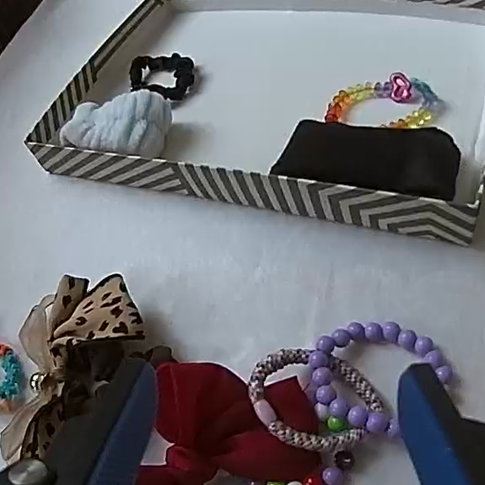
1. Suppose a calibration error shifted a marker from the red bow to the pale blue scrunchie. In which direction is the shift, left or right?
left
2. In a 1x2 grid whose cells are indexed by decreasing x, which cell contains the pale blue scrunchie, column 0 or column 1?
column 1
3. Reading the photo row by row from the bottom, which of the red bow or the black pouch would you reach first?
the red bow
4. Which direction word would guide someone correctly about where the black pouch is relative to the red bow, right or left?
right
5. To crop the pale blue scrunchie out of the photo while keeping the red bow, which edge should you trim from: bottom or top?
top
